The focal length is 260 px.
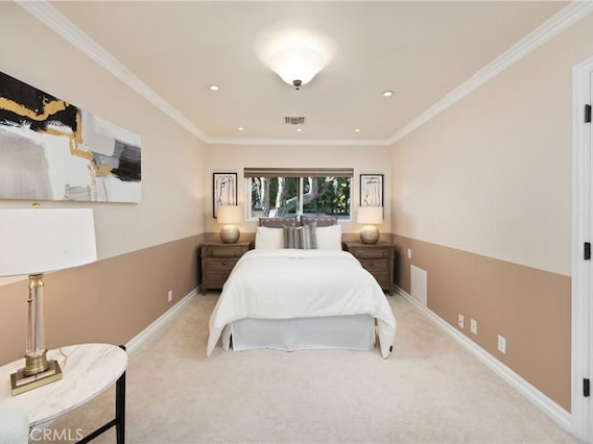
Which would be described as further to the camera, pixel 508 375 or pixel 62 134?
pixel 508 375

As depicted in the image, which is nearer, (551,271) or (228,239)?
(551,271)

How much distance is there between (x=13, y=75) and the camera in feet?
4.53

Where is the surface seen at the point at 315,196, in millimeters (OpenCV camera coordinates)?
(324, -430, 4459)

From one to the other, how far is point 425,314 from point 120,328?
3.14m

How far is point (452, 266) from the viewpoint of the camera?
2.66 meters

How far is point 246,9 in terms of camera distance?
1537 mm

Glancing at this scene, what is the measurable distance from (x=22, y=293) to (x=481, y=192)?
3.23 meters

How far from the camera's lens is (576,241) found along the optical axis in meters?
1.49

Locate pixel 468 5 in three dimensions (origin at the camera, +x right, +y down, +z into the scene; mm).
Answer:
(967, -1220, 1495)

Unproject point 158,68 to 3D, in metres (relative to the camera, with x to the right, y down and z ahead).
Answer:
(-1.13, -1.26, 2.16)

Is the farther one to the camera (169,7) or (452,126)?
(452,126)

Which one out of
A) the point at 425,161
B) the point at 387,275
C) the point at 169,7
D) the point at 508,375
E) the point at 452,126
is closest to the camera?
the point at 169,7

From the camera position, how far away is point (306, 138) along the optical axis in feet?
13.7

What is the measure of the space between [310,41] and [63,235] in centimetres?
181

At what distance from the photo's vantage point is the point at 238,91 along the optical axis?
2.57 meters

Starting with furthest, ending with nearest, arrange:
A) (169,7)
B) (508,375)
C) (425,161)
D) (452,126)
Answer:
(425,161)
(452,126)
(508,375)
(169,7)

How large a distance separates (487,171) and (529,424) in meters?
1.74

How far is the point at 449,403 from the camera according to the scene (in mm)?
1722

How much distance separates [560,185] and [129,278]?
3.23 metres

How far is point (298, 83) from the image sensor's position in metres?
2.01

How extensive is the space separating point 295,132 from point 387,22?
7.72 feet

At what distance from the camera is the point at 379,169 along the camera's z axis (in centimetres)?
435
